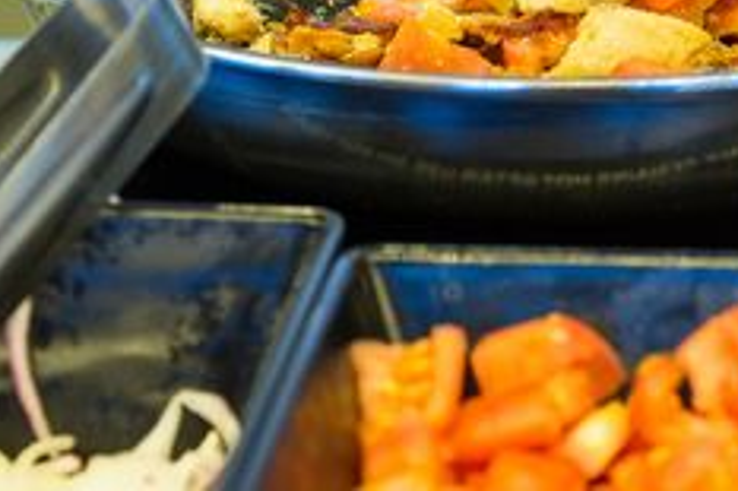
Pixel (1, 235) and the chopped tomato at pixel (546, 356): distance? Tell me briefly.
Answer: roughly 9.8 cm
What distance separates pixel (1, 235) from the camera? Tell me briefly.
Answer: About 61.9 cm.
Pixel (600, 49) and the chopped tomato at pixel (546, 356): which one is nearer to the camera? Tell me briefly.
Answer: The chopped tomato at pixel (546, 356) is nearer.
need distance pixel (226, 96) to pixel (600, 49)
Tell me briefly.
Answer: They're about 8.5 cm apart.
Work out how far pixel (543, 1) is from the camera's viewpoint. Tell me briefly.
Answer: Depth: 80.3 cm.
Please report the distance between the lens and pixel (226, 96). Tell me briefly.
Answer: I'd estimate 71.6 cm.
